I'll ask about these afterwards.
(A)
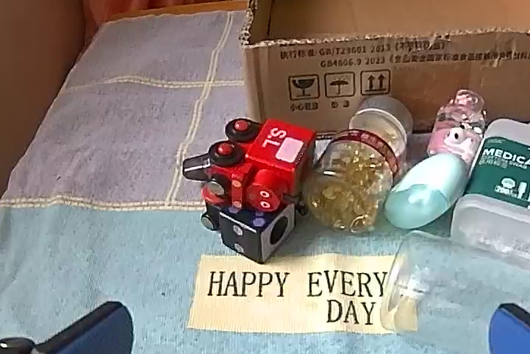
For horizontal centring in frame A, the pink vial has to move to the left.
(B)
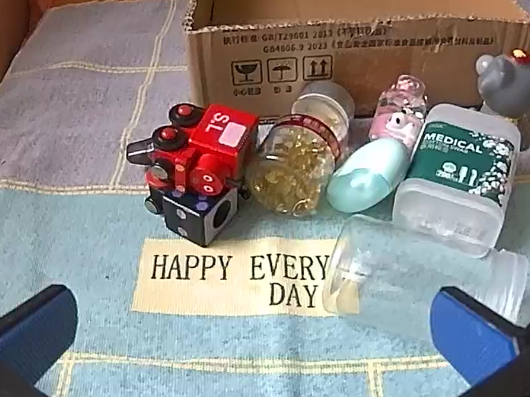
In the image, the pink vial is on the right.
